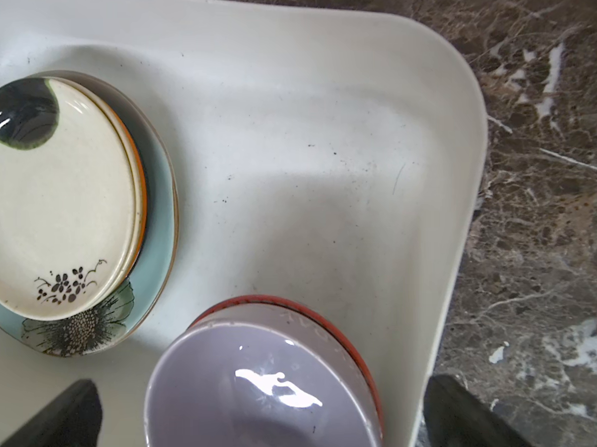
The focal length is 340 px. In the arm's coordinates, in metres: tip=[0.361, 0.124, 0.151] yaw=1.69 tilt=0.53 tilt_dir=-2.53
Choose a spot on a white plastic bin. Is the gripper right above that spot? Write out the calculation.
White plastic bin: pixel (303, 114)
Going straight down, the gripper lands at: (292, 329)
Error right in the image: about -0.006 m (as if seen from straight overhead; perspective puts the point's pixel right of the landing spot)
Error up in the image: about 0.106 m
Image right, in the arm's axes = (cos(yaw), sin(yaw)) = (cos(1.69), sin(1.69)) = (-0.119, 0.993)
Image up, in the arm's axes = (-sin(yaw), cos(yaw)) = (-0.993, -0.119)
Move = error right * image right + error up * image up = -0.006 * (-0.119, 0.993) + 0.106 * (-0.993, -0.119) = (-0.105, -0.019) m
New position = tip + move = (0.361, 0.124) + (-0.105, -0.019) = (0.256, 0.105) m
Distance to move = sqrt((-0.105)^2 + (-0.019)^2) = 0.107 m
Lined up (within 0.02 m)? 0.107 >= 0.02, so no
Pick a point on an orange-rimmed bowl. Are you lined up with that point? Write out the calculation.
Orange-rimmed bowl: pixel (261, 426)
Going straight down, the gripper lands at: (292, 329)
Error right in the image: about -0.021 m
Error up in the image: about -0.060 m
Image right, in the arm's axes = (cos(yaw), sin(yaw)) = (cos(1.69), sin(1.69)) = (-0.119, 0.993)
Image up, in the arm's axes = (-sin(yaw), cos(yaw)) = (-0.993, -0.119)
Move = error right * image right + error up * image up = -0.021 * (-0.119, 0.993) + (-0.060) * (-0.993, -0.119) = (0.062, -0.014) m
New position = tip + move = (0.361, 0.124) + (0.062, -0.014) = (0.423, 0.110) m
Distance to move = sqrt(0.062^2 + (-0.014)^2) = 0.064 m
Lined up (within 0.02 m)? 0.064 >= 0.02, so no
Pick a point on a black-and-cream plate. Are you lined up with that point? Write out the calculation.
Black-and-cream plate: pixel (43, 208)
Going straight down, the gripper lands at: (292, 329)
Error right in the image: about -0.189 m
Error up in the image: about 0.048 m
Image right, in the arm's axes = (cos(yaw), sin(yaw)) = (cos(1.69), sin(1.69)) = (-0.119, 0.993)
Image up, in the arm's axes = (-sin(yaw), cos(yaw)) = (-0.993, -0.119)
Move = error right * image right + error up * image up = -0.189 * (-0.119, 0.993) + 0.048 * (-0.993, -0.119) = (-0.025, -0.193) m
New position = tip + move = (0.361, 0.124) + (-0.025, -0.193) = (0.336, -0.069) m
Distance to move = sqrt((-0.025)^2 + (-0.193)^2) = 0.195 m
Lined up (within 0.02 m)? 0.195 >= 0.02, so no
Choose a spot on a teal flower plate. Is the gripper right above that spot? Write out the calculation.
Teal flower plate: pixel (157, 228)
Going straight down, the gripper lands at: (292, 329)
Error right in the image: about -0.103 m
Error up in the image: about 0.034 m
Image right, in the arm's axes = (cos(yaw), sin(yaw)) = (cos(1.69), sin(1.69)) = (-0.119, 0.993)
Image up, in the arm's axes = (-sin(yaw), cos(yaw)) = (-0.993, -0.119)
Move = error right * image right + error up * image up = -0.103 * (-0.119, 0.993) + 0.034 * (-0.993, -0.119) = (-0.022, -0.106) m
New position = tip + move = (0.361, 0.124) + (-0.022, -0.106) = (0.339, 0.018) m
Distance to move = sqrt((-0.022)^2 + (-0.106)^2) = 0.108 m
Lined up (within 0.02 m)? 0.108 >= 0.02, so no
